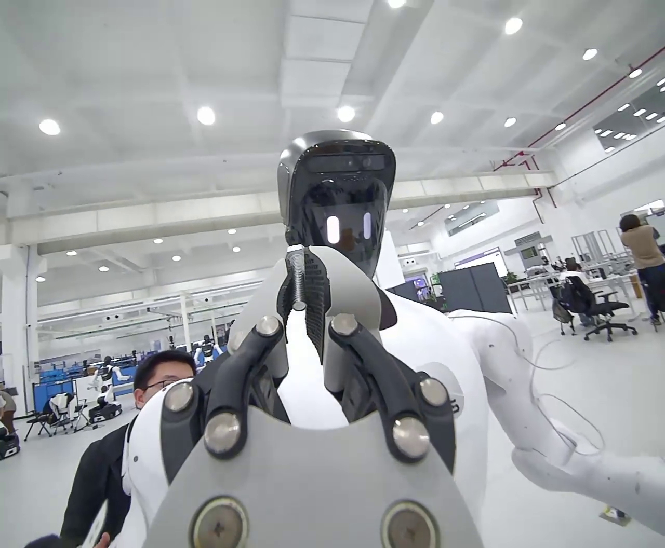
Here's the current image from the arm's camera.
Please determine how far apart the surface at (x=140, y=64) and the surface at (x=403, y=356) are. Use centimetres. Somewhere around 388.2 cm.
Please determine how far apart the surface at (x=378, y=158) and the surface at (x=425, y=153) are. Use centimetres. Somewhere around 565.1 cm.
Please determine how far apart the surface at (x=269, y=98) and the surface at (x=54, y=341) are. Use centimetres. Somewhere around 751.4 cm.
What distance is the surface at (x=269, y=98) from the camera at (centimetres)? Depth: 338.3 cm.
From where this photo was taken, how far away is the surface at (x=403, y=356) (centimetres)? Its depth is about 28.6 cm.
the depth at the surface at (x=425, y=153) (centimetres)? It's 509.9 cm away.
